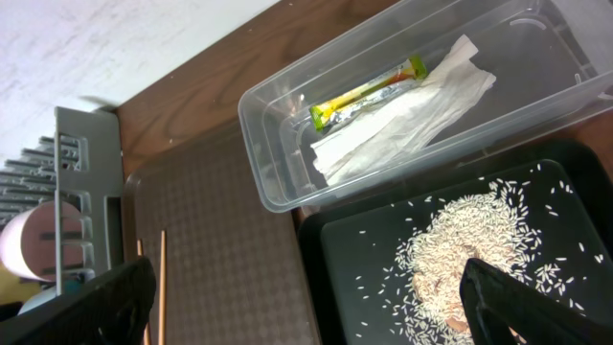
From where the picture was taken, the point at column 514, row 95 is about 31 cm away.
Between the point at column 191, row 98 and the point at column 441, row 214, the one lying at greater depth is the point at column 191, row 98.
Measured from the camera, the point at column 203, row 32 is 48 cm away.
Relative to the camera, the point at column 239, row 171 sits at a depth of 43 cm.
